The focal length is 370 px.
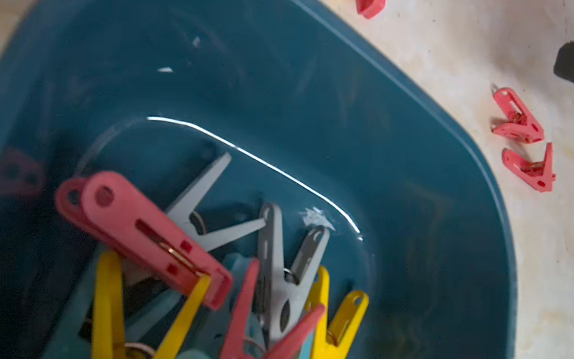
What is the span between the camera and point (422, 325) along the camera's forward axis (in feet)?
0.51

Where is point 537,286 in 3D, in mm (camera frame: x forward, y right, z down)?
(285, 190, 77)

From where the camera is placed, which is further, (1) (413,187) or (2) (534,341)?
(2) (534,341)

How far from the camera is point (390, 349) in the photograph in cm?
16.1

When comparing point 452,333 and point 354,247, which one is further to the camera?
point 354,247

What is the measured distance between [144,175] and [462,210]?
0.390 ft

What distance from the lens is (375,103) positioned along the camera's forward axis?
12.4 cm

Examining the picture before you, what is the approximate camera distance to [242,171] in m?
0.15

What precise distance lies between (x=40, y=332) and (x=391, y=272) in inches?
5.53

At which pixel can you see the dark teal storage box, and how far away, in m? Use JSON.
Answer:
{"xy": [451, 187], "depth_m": 0.144}

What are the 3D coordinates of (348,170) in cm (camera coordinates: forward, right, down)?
(15.8, 2.6, -0.3)

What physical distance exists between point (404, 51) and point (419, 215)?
0.11 metres

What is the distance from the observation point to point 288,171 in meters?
0.16

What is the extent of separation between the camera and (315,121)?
0.446 ft

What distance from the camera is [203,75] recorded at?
0.397ft

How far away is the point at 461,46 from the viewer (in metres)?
0.27

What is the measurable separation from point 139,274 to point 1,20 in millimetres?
84

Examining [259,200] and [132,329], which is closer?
[132,329]
